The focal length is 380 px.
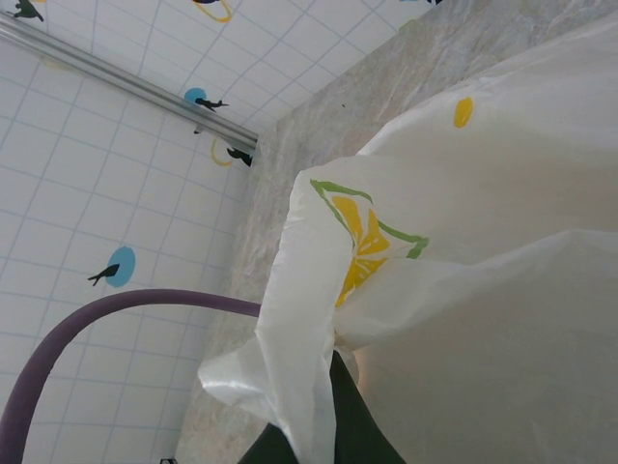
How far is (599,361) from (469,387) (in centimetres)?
6.1

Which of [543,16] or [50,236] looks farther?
[50,236]

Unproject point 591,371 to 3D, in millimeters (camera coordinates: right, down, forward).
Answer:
(134, 67, 179)

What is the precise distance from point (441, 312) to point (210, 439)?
56.8 cm

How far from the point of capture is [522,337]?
0.198 meters

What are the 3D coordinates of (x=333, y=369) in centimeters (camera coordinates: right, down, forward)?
(0.5, 3.0, 8.2)

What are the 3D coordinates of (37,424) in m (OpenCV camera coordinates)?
(-0.489, 0.341, 0.664)

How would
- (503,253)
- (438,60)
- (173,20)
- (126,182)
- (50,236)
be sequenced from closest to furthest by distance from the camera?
(503,253), (438,60), (173,20), (50,236), (126,182)

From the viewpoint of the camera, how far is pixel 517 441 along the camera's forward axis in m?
0.181

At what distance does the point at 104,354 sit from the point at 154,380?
112mm

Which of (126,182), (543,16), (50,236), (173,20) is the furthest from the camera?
(126,182)

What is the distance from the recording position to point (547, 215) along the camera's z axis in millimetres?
210

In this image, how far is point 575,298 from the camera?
0.635 feet

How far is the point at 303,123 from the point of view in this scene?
693 millimetres

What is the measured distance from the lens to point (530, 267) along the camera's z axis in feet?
0.667

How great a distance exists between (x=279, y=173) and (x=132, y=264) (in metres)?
0.360

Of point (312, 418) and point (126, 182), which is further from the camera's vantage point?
point (126, 182)

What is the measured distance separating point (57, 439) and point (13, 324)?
0.733ft

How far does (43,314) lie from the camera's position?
68.6 centimetres

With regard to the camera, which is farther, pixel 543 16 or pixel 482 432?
pixel 543 16

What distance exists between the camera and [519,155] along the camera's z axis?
202 millimetres

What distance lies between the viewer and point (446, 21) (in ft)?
1.441

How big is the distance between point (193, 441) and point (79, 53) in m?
0.768
